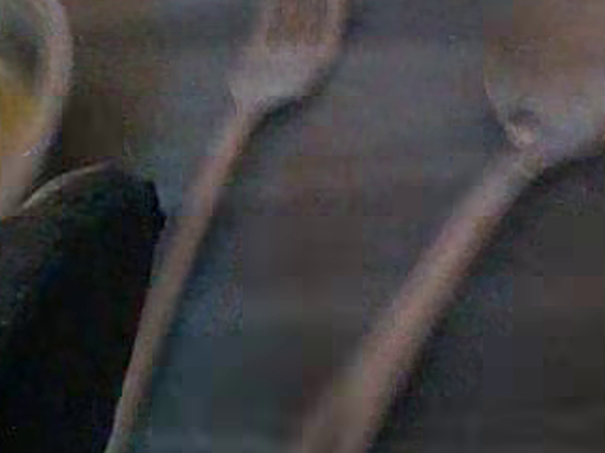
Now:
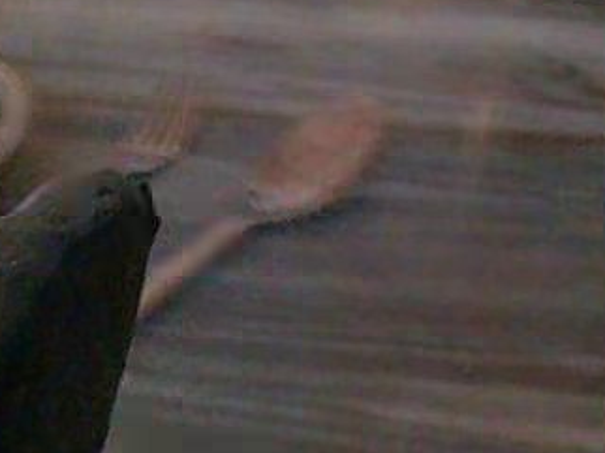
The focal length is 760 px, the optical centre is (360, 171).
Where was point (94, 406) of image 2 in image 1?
on the gripper
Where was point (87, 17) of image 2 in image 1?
out of view
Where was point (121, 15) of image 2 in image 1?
out of view
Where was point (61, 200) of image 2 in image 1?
on the gripper
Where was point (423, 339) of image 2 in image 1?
out of view
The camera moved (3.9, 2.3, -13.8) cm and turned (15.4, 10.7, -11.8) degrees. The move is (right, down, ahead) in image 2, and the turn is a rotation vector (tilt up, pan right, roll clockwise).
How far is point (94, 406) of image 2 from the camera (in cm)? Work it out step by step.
Same point in image 1: it moves with the camera, so can't triangulate
Depth by eye ≈ 7.8 cm
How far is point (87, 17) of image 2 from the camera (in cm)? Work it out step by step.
Same point in image 1: out of view, so can't triangulate
Depth by eye ≈ 42.9 cm
